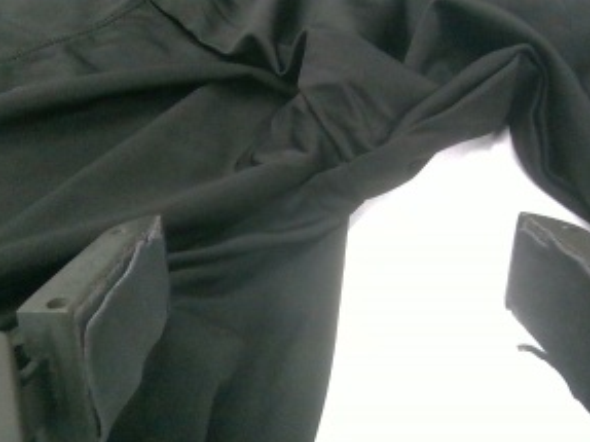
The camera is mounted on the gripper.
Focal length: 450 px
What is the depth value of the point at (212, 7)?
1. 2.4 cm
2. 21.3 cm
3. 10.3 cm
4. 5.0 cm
2.
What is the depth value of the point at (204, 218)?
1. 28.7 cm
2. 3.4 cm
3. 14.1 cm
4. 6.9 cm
3.
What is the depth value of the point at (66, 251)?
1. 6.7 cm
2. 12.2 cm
2.
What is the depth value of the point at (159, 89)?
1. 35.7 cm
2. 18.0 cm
2.
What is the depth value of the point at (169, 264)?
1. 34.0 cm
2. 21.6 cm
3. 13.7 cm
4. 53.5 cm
3.
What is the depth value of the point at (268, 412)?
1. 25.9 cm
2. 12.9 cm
2.
